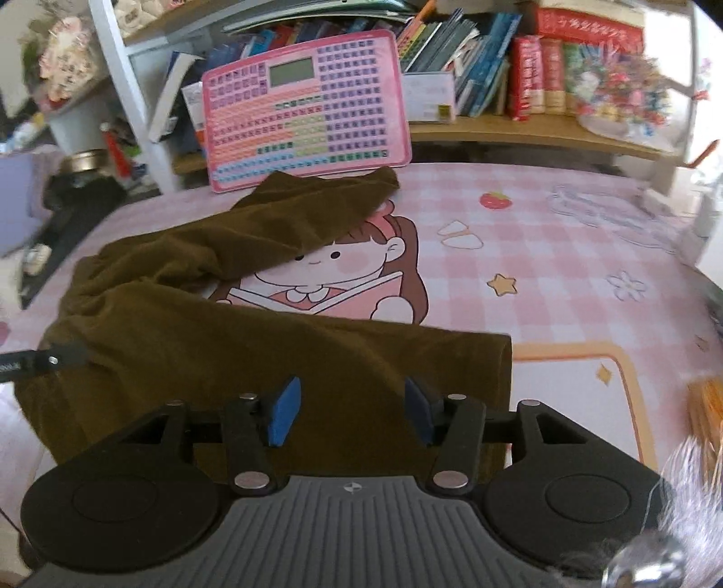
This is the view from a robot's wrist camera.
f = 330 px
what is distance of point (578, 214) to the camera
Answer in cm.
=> 30.5 centimetres.
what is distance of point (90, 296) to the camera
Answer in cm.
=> 31.6 centimetres.
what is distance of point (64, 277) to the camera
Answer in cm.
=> 44.6 centimetres.
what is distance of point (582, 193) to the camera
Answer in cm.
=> 33.2 centimetres.
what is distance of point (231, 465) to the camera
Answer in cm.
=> 6.0 centimetres.
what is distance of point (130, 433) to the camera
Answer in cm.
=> 6.8 centimetres.
